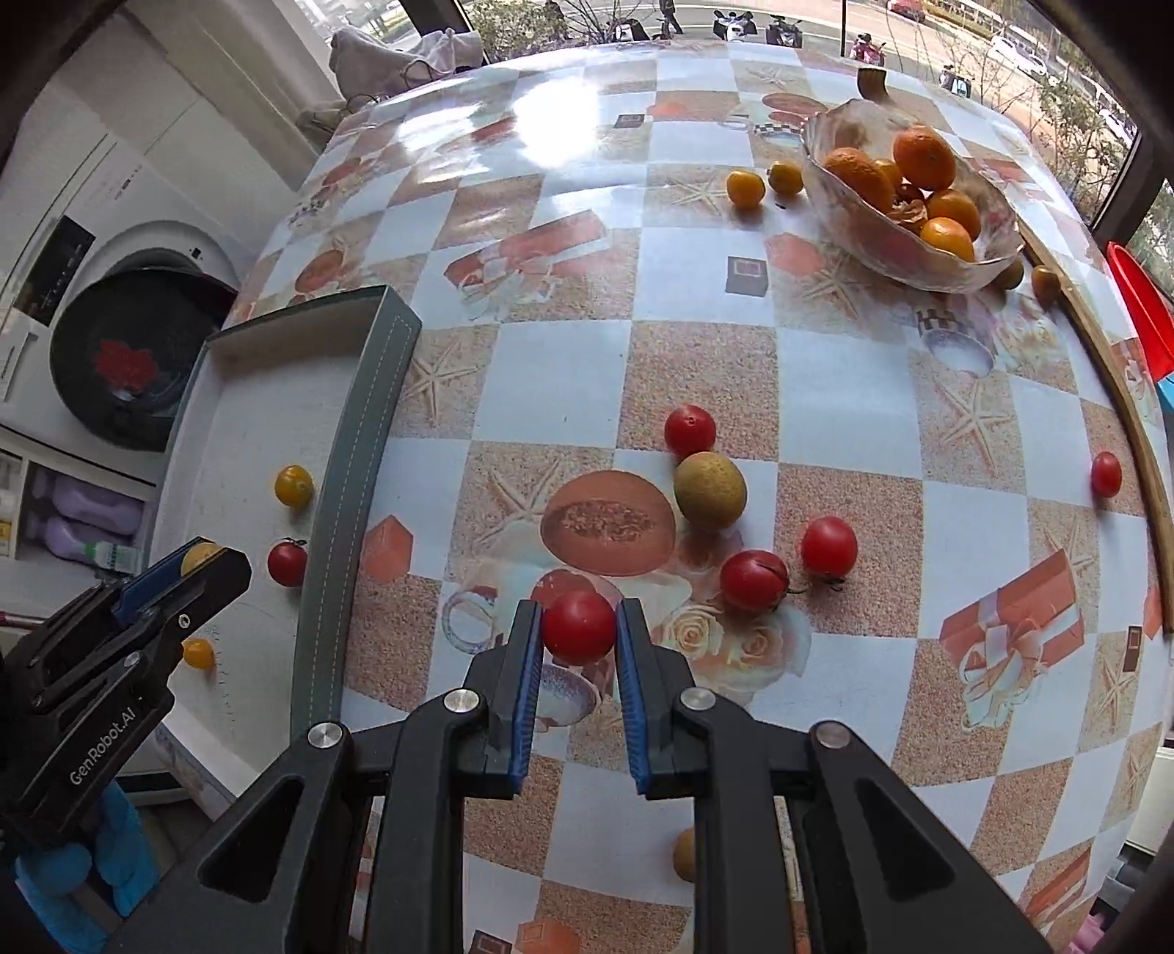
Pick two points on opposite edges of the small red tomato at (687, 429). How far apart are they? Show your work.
Real size ~ 1.9 cm
Opposite edges: (665, 437), (714, 421)
Apparent size = sqrt((714 - 665)**2 + (437 - 421)**2) = 52 px
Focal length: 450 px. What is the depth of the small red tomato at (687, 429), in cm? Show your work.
Distance from the camera = focal length * real size / apparent size = 450 * 1.9 / 52 = 16.4 cm
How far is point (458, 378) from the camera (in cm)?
21.1
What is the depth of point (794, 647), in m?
0.146
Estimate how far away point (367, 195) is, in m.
0.290
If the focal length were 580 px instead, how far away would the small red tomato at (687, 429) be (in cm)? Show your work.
Distance from the camera = focal length * real size / apparent size = 580 * 1.9 / 52 = 21.2 cm
